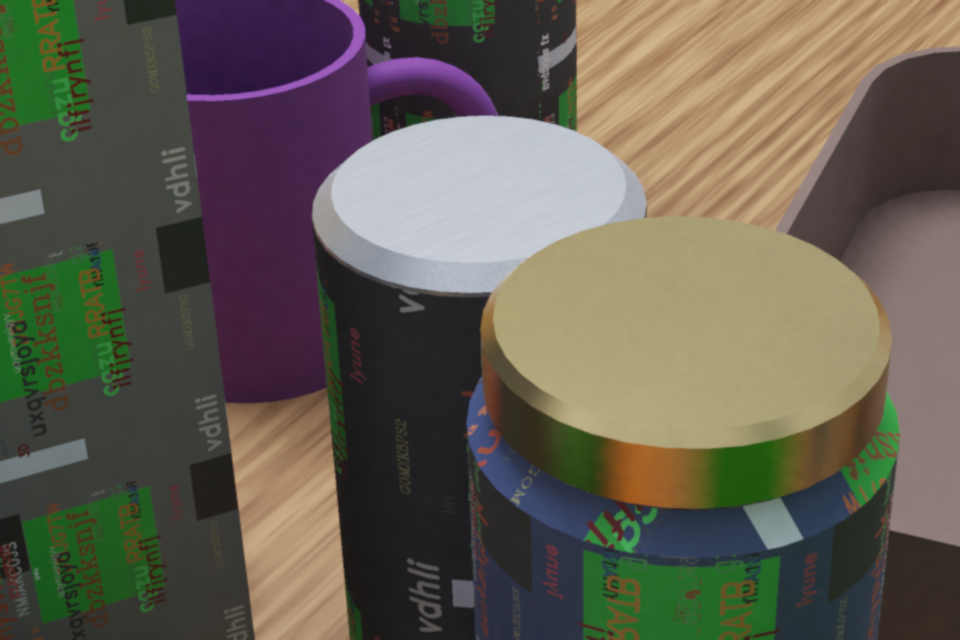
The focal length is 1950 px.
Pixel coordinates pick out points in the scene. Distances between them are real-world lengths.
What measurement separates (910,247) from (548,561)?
0.316 metres

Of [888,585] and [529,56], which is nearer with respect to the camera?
[888,585]

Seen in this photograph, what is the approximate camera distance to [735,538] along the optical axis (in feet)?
0.942

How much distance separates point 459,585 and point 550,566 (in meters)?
0.103

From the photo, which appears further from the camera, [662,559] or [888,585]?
[888,585]

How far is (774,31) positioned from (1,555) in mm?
443

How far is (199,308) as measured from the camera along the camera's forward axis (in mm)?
340

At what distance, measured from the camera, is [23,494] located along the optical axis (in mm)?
344

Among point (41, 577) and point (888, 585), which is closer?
point (41, 577)

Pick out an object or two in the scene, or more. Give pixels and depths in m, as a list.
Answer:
- jar (681, 440): 0.279 m

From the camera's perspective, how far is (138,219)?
0.326 m

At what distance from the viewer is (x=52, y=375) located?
334 mm

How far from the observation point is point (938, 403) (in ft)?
1.702

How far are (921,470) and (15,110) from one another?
0.274m

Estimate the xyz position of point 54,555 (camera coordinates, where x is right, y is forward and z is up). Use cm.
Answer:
(-7.7, 35.3, -4.3)

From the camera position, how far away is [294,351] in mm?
527

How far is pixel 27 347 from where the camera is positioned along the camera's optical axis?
1.080 feet

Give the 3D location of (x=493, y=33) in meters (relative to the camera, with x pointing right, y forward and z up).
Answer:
(0.004, 0.562, 0.083)
